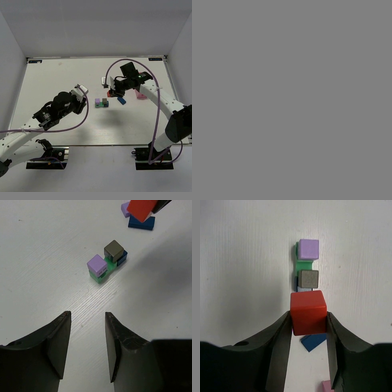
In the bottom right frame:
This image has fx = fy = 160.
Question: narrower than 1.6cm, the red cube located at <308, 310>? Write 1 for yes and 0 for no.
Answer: 0

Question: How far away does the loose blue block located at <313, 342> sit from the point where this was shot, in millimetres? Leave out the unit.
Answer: 314

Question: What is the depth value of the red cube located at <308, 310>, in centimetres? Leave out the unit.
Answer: 12.7

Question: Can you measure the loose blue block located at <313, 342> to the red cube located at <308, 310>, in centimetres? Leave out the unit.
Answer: 20.3

